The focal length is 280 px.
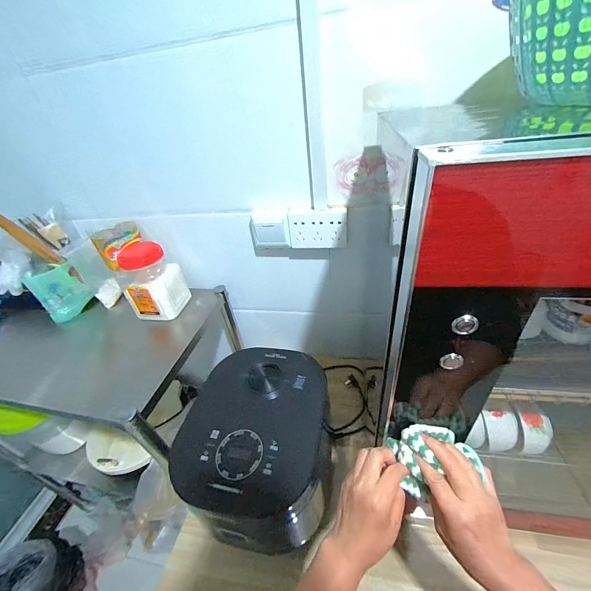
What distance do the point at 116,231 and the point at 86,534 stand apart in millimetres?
1155

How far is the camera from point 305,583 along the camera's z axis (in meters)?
0.297

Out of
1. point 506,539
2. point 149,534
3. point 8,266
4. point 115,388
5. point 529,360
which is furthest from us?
point 149,534

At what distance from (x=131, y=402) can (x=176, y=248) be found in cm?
52.7

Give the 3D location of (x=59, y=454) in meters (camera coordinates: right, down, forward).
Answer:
(-0.822, 0.556, 0.972)

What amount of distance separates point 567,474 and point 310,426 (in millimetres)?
519

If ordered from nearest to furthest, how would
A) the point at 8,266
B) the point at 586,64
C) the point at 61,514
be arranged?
the point at 586,64 < the point at 8,266 < the point at 61,514

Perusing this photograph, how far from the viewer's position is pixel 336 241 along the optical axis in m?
0.625

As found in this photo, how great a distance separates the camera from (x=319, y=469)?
562mm

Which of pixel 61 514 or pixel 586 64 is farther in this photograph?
pixel 61 514

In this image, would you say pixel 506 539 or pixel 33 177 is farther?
pixel 33 177

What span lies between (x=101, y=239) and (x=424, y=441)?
76.9 cm

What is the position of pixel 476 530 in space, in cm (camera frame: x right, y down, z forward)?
(18.3, 23.8, 28.3)

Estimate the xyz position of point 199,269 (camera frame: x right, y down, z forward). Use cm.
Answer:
(-26.2, -7.1, 75.7)

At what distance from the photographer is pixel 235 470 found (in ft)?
1.425

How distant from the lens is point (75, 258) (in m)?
0.696

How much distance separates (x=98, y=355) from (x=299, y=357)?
627mm

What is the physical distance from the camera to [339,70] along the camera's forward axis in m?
0.475

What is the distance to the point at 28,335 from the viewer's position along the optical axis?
0.857m

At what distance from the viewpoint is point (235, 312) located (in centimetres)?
80.6

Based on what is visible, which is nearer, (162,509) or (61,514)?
(162,509)

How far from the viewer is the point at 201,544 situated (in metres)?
0.521

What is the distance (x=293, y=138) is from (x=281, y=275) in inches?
14.09
